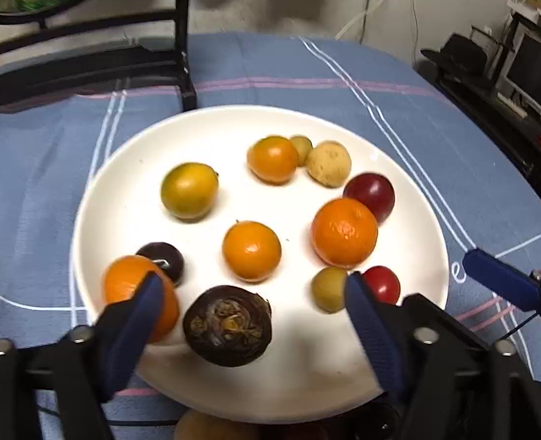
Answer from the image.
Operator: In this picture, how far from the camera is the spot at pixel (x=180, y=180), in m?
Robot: It's 0.188 meters away.
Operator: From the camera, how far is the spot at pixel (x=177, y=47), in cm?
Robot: It's about 29.8 centimeters away.
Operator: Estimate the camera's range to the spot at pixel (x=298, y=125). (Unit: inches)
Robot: The camera is 10.7 inches from the spot at pixel (x=298, y=125).
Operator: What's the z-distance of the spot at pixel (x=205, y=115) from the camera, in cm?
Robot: The depth is 25.2 centimeters.
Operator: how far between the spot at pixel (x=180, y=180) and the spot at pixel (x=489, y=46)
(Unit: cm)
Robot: Roughly 144.4 centimeters.
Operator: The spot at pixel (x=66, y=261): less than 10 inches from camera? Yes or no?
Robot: Yes.
